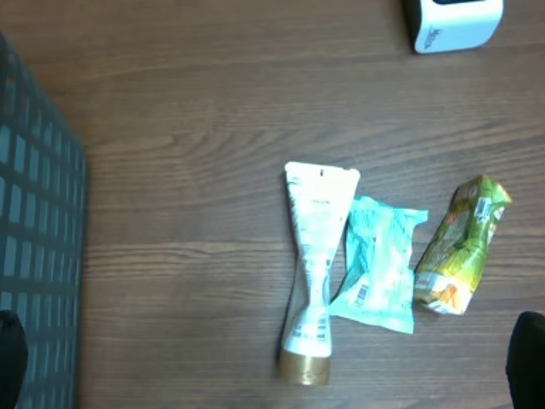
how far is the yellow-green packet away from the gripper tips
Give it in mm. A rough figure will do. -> 379
